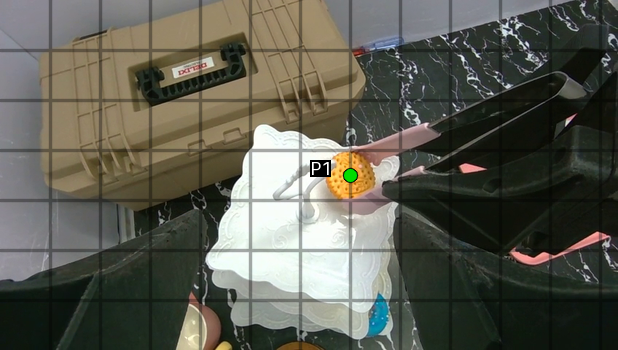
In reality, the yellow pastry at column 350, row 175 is 42mm wide.
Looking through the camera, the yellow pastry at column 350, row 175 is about 274mm away.
